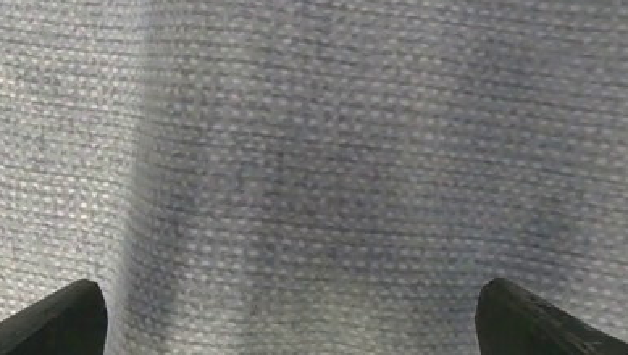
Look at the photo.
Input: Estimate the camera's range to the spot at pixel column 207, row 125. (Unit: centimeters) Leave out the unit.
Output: 15.8
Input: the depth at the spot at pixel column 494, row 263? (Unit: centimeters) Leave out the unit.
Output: 15.3
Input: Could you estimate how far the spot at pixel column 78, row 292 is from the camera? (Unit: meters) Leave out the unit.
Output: 0.132
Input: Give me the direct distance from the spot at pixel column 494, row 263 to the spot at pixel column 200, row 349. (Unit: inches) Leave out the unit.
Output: 2.7
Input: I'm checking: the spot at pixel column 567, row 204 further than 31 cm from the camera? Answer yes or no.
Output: no
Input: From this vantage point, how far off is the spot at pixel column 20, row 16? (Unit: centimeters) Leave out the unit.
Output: 17.4
